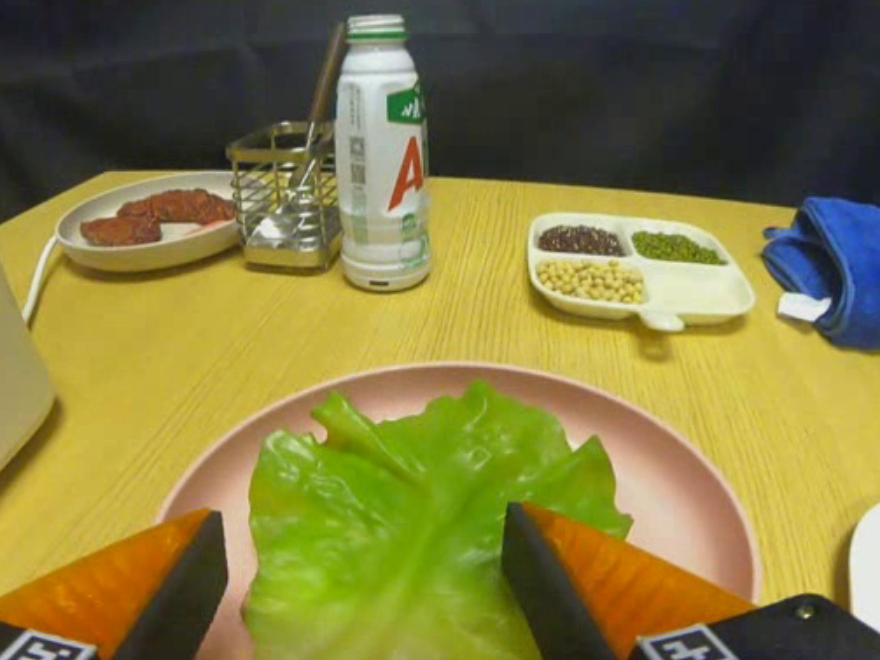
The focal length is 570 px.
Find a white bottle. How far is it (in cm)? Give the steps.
Pixel: (382, 163)
Endpoints: (335, 154), (425, 150)
Apparent size = √((425 - 335)² + (154 - 150)²) = 90 px
Real size ≈ 5.8 cm
Depth = focal length × real size / apparent size = 570 × 5.8 / 90 = 36.7 cm
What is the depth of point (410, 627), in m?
0.125
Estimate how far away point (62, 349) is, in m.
0.346
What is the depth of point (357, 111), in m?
0.341
